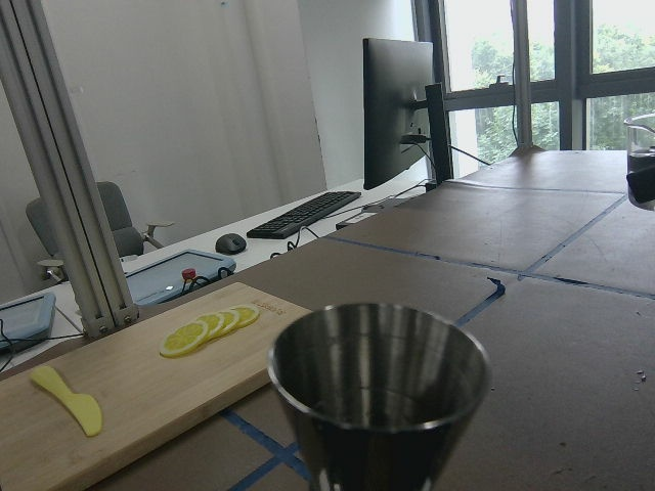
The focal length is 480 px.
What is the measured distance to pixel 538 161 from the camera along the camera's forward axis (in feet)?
4.081

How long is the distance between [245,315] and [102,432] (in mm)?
209

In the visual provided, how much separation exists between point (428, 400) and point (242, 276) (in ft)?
2.136

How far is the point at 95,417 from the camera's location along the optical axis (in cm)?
42.6

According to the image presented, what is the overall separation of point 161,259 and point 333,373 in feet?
3.938

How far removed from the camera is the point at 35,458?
1.277ft

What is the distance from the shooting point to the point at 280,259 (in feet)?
2.703

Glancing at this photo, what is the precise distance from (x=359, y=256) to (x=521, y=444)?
1.512 feet

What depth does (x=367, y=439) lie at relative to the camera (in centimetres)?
10.1

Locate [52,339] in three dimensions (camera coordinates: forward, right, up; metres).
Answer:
(0.901, -0.523, -0.173)

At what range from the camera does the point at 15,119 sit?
0.542m

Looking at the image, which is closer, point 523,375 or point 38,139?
point 523,375

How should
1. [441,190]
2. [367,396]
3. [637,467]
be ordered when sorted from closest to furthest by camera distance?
[367,396] → [637,467] → [441,190]

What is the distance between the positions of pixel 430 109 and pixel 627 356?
0.912 metres

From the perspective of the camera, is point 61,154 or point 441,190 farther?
point 441,190

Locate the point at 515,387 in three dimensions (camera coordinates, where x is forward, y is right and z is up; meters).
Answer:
(0.407, 0.160, -0.119)

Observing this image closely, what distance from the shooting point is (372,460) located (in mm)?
103

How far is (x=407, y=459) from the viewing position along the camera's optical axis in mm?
103

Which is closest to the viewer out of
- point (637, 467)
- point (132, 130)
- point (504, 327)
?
point (637, 467)

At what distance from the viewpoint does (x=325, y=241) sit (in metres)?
0.877

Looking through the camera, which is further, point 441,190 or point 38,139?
point 441,190

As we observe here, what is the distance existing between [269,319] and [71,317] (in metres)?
0.635

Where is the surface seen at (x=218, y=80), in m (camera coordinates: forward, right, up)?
(2.790, -0.643, 0.985)
